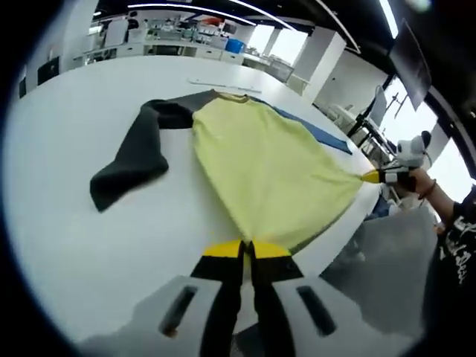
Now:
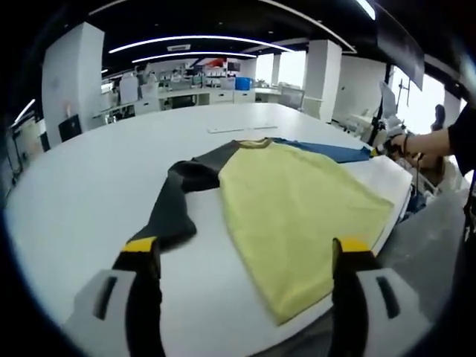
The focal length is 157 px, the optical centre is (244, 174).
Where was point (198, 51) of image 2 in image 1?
[197, 6]
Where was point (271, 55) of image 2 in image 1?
[272, 27]
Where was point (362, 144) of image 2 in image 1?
[340, 133]
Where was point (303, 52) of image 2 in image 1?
[305, 34]
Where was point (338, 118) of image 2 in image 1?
[319, 104]
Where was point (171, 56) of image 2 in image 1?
[169, 7]
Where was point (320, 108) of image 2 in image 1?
[305, 89]
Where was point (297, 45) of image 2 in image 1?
[301, 26]
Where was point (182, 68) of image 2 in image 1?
[177, 19]
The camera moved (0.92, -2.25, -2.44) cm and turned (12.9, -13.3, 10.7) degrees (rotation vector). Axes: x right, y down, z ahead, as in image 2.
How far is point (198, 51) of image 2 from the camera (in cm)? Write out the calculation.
In image 1: (197, 6)
Lens distortion: too large to triangulate
Depth by eye: about 491.5 cm
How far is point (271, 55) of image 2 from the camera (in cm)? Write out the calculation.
In image 1: (272, 27)
Lens distortion: too large to triangulate
Depth by eye: about 548.4 cm
